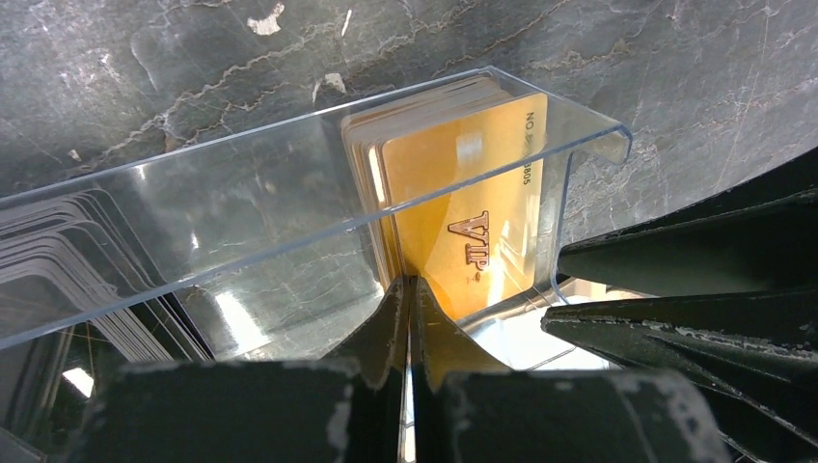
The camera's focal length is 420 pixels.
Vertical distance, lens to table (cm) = 13.3
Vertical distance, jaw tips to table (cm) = 3.2
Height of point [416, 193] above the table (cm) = 3.3
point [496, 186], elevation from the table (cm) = 3.4
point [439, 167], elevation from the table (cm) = 3.3
